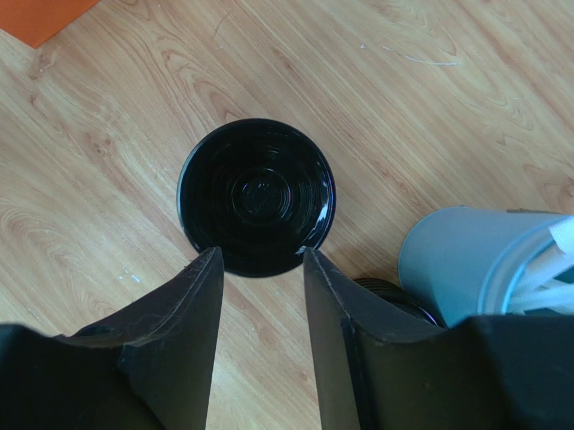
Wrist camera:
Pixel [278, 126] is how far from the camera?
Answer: 211 millimeters.
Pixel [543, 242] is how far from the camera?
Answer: 199 millimeters.
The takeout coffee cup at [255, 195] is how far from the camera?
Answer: 257 millimeters.
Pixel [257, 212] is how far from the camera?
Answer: 257 millimeters.
